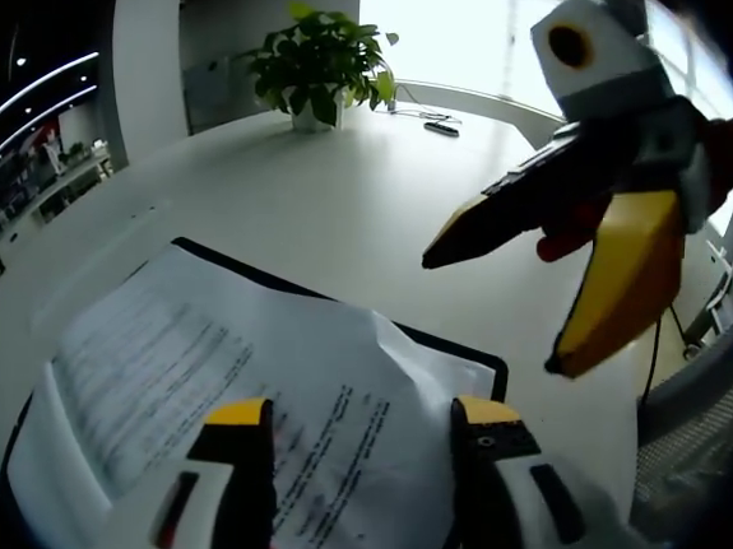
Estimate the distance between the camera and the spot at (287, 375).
The camera is 13.0 centimeters from the spot at (287, 375).
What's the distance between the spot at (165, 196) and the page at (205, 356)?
I get 34.9 centimeters.
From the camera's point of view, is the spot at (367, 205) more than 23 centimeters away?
Yes
